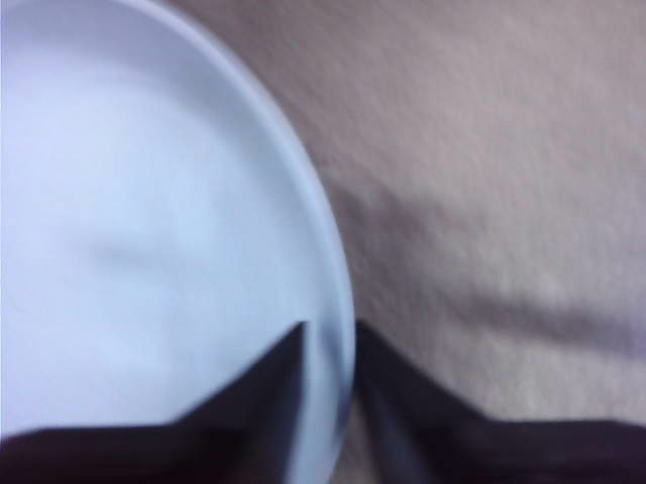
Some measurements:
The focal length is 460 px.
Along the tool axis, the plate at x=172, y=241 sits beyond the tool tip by 3.6 cm.
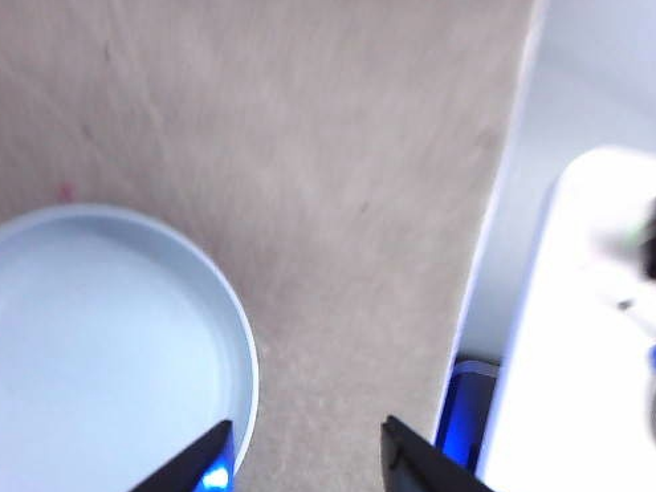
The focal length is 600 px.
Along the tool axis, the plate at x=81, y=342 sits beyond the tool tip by 21.8 cm.
